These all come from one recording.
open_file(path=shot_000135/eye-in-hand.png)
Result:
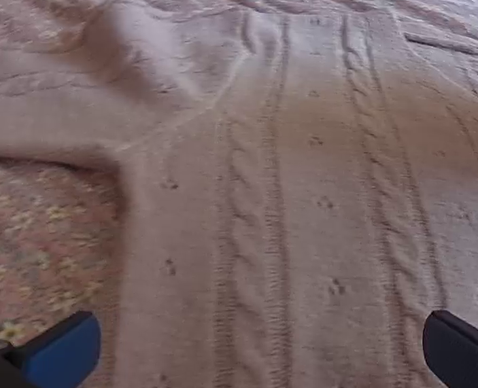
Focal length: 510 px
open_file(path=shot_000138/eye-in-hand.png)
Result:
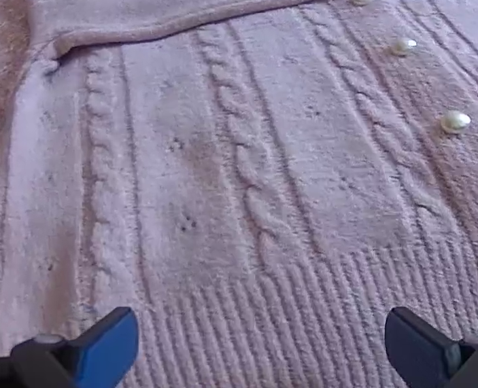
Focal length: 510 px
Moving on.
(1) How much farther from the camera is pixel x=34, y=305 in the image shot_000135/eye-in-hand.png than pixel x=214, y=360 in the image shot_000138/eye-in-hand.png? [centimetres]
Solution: 2.8 centimetres
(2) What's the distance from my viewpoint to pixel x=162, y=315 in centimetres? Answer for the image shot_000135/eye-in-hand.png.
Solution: 19.5 centimetres
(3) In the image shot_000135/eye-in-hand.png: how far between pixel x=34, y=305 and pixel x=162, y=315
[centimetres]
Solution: 5.6 centimetres
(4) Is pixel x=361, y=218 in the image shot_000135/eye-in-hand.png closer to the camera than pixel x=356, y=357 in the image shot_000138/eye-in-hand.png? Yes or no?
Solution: no
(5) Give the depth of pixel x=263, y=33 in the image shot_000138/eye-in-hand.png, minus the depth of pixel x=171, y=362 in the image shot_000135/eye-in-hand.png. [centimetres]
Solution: 12.2 centimetres
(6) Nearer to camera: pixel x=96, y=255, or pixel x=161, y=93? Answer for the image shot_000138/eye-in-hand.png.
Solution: pixel x=96, y=255
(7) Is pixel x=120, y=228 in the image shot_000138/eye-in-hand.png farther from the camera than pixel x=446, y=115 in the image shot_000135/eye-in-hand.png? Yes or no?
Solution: no
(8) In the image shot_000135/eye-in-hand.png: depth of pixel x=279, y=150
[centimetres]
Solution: 27.3 centimetres
